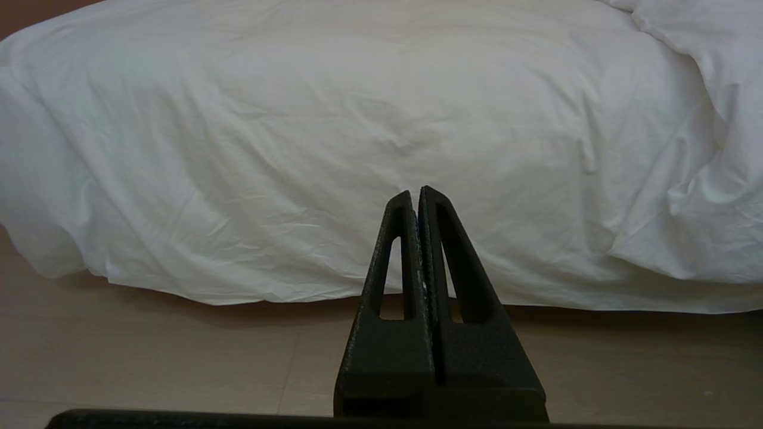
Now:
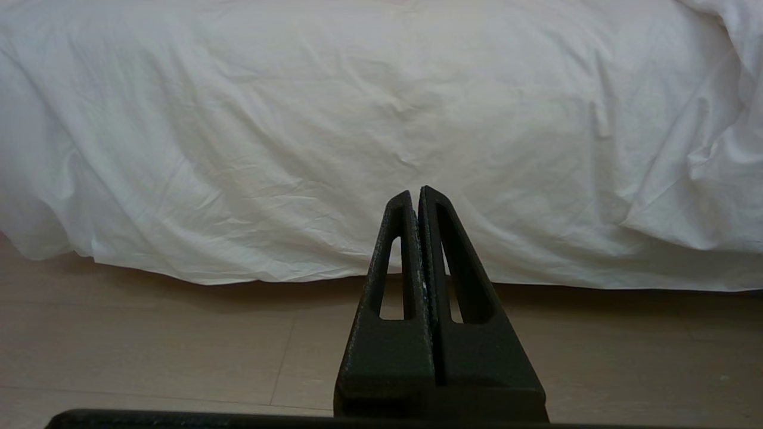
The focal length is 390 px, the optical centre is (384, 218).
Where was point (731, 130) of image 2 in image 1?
[706, 169]
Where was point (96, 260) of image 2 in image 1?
[110, 280]
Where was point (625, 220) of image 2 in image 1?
[610, 249]
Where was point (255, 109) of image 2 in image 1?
[263, 144]
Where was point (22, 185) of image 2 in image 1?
[41, 211]
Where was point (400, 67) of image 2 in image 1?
[400, 105]
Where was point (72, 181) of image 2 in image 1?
[88, 207]
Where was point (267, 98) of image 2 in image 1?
[274, 133]
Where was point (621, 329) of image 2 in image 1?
[611, 345]
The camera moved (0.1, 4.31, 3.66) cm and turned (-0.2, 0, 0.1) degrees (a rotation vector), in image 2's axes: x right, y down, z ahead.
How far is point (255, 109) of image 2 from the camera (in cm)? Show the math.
Match in image 1: (263, 144)
Lens distortion: small
With the camera's turn undone = (263, 144) rotated by (0.2, 0, -0.1) degrees = (263, 143)
Parallax in y = 143 − 109 = 34 px
Pixels from centre = 143 − 218 = -75 px
Depth = (focal length × move down − pixels from centre × move ahead) / parallax = (390 × 4.31 − (-75) × 3.66) / 34 = (1680.9 − (-274.5)) / 34 = 1955.4 / 34 = 57.5 cm
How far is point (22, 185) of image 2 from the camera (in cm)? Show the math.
Match in image 1: (41, 211)
Lens distortion: small
With the camera's turn undone = (41, 211) rotated by (0.2, 0, -0.1) degrees = (41, 210)
Parallax in y = 210 − 185 = 25 px
Pixels from centre = 210 − 218 = -8 px
Depth = (focal length × move down − pixels from centre × move ahead) / parallax = (390 × 4.31 − (-8) × 3.66) / 25 = (1680.9 − (-29.28)) / 25 = 1710.18 / 25 = 68.4 cm
